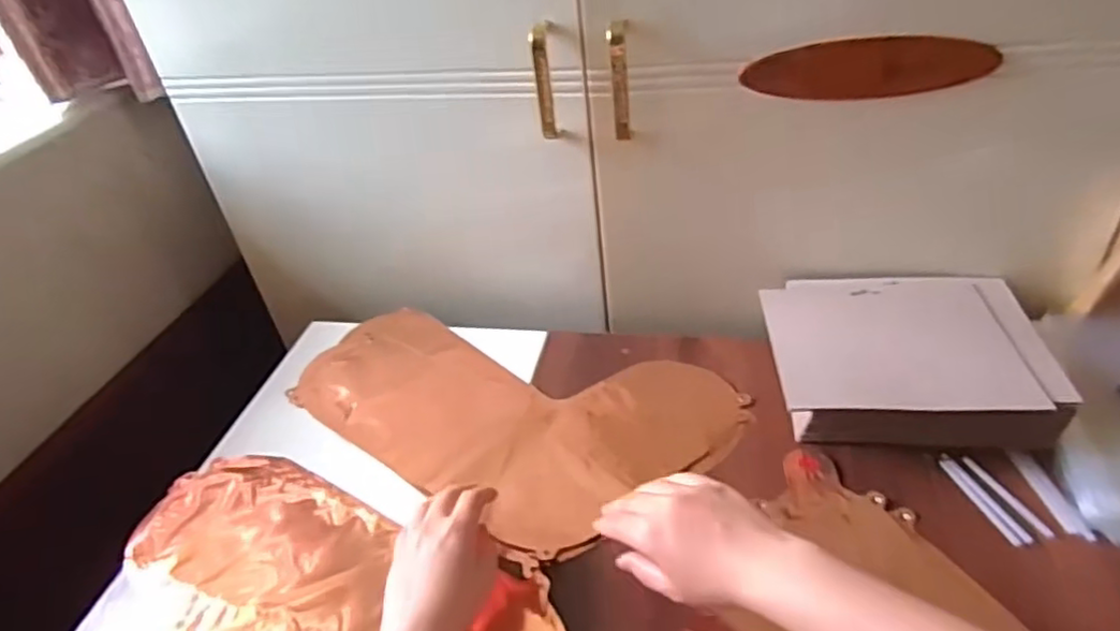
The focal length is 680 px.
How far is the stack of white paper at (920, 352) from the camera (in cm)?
60.9
